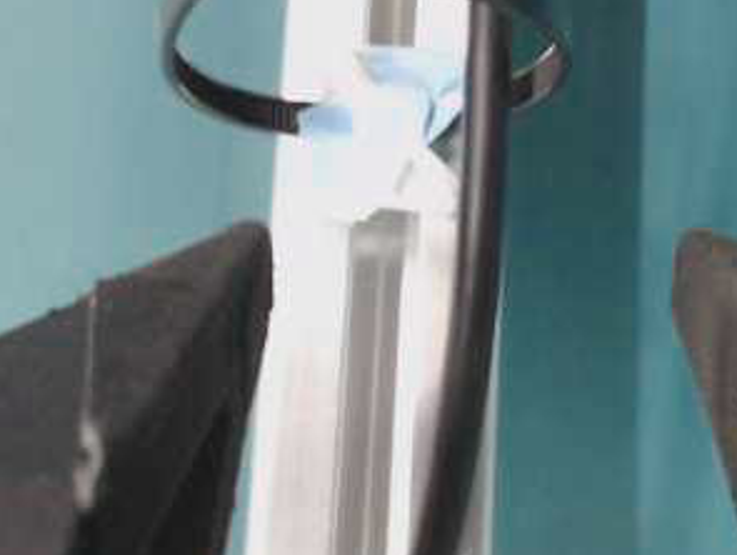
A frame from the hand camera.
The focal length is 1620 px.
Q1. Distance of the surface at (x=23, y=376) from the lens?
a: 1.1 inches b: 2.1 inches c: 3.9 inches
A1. c

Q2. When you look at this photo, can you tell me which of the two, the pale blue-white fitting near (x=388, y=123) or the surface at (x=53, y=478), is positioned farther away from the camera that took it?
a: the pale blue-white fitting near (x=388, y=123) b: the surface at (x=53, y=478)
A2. a

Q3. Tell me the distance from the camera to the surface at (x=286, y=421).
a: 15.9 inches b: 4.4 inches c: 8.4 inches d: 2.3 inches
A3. c

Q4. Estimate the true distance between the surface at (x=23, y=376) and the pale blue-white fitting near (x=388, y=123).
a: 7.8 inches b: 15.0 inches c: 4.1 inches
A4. c

